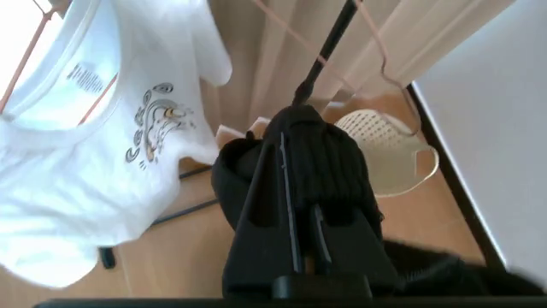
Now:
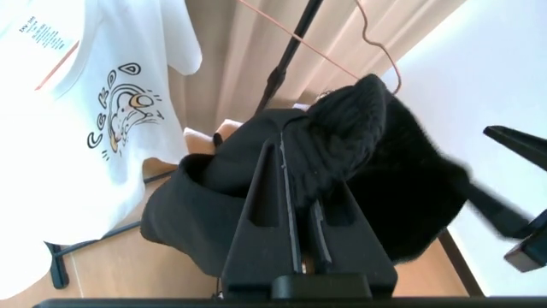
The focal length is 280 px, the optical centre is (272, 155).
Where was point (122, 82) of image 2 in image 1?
[157, 99]
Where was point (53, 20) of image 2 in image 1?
[94, 63]
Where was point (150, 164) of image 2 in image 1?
[186, 162]
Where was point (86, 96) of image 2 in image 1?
[124, 120]
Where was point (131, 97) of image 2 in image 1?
[165, 110]
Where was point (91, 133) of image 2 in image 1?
[129, 149]
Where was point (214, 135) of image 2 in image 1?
[247, 133]
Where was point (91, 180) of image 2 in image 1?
[129, 187]
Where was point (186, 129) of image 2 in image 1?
[220, 127]
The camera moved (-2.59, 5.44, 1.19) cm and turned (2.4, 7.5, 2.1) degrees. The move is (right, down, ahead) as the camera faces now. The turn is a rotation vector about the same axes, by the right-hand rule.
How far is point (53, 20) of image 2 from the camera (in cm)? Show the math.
Match in image 1: (94, 63)
Lens distortion: small
Without the rotation = (94, 63) rotated by (-2.4, -7.5, -2.1) degrees = (37, 75)
Parallax in y = 75 − 20 = 55 px
Pixels from centre = 75 − 155 = -80 px
Depth = (focal length × move down − pixels from centre × move ahead) ÷ parallax = (280 × 5.44 − (-80) × 1.19) ÷ 55 = (1523.2 − (-95.2)) ÷ 55 = 1618.4 ÷ 55 = 29.4 cm
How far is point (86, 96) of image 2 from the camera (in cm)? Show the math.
Match in image 1: (124, 120)
Lens distortion: small
Without the rotation = (124, 120) rotated by (-2.4, -7.5, -2.1) degrees = (73, 136)
Parallax in y = 136 − 96 = 40 px
Pixels from centre = 136 − 155 = -19 px
Depth = (focal length × move down − pixels from centre × move ahead) ÷ parallax = (280 × 5.44 − (-19) × 1.19) ÷ 40 = (1523.2 − (-22.61)) ÷ 40 = 1545.81 ÷ 40 = 38.6 cm
